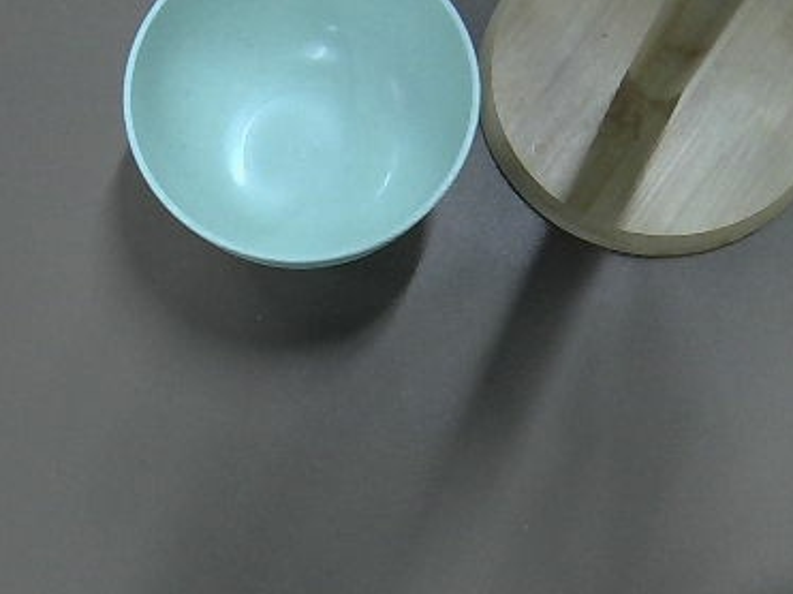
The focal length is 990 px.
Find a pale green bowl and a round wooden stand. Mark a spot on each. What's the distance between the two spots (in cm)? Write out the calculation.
Pale green bowl: at (302, 88), depth ≈ 42.1 cm
Round wooden stand: at (678, 174), depth ≈ 40.9 cm
Gap in the image plane ≈ 16.1 cm
Depth gap = 42.1 − 40.9 = 1.2 cm
Straight-line distance = √(gap in the image plane² + depth gap²) = √(16.1² + 1.2²) = 16.1 cm
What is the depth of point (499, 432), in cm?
40.6
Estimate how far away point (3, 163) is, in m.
0.434
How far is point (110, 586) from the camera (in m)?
0.401
